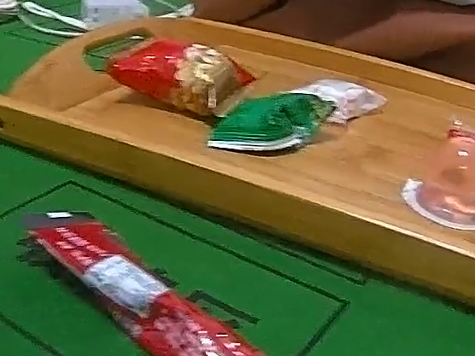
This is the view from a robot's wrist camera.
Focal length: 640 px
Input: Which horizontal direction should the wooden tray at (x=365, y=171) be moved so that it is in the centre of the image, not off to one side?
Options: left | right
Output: left
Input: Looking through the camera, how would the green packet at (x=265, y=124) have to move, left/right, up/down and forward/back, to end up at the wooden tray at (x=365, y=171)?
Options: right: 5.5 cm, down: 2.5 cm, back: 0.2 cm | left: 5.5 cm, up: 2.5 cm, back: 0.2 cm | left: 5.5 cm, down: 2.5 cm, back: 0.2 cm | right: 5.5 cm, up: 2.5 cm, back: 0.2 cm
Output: right: 5.5 cm, down: 2.5 cm, back: 0.2 cm
